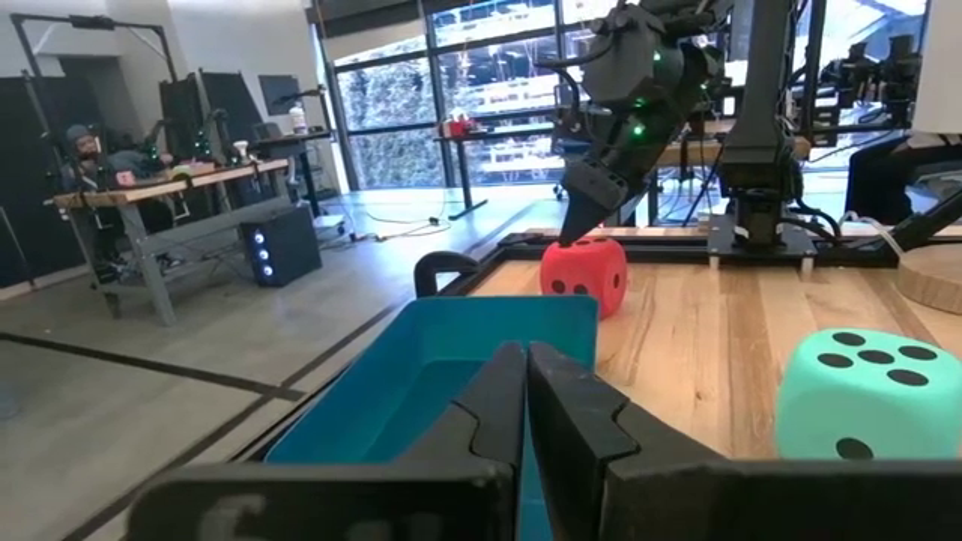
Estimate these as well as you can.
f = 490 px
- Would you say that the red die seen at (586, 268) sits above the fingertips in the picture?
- Yes
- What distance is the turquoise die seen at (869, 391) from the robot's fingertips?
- 251 mm
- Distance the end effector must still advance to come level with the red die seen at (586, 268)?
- 412 mm
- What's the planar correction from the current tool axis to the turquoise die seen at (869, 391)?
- Right 196 mm, down 92 mm
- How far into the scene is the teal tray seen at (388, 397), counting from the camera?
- 426 mm
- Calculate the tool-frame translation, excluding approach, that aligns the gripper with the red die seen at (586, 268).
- Right 102 mm, down 121 mm
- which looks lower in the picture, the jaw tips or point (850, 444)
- Point (850, 444)
